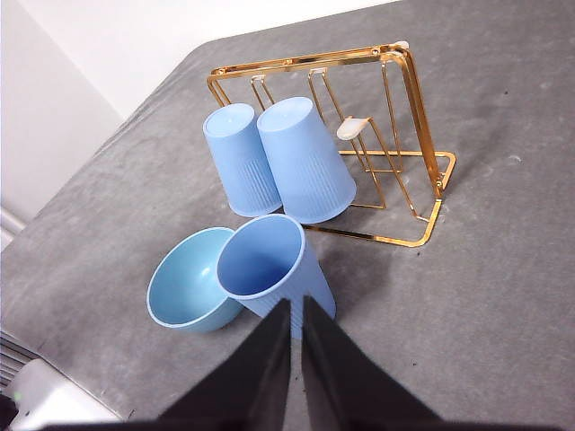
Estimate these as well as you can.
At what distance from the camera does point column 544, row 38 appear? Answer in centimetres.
Somewhere near 50.7 cm.
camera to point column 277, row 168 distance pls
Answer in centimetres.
Depth: 39.0 cm.
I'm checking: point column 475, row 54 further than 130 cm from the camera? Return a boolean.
false
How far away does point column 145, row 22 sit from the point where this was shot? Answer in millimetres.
It's roughly 1082 mm from the lens.
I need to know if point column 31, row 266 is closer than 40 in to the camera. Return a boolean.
true
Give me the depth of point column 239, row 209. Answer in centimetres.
46.8 cm.
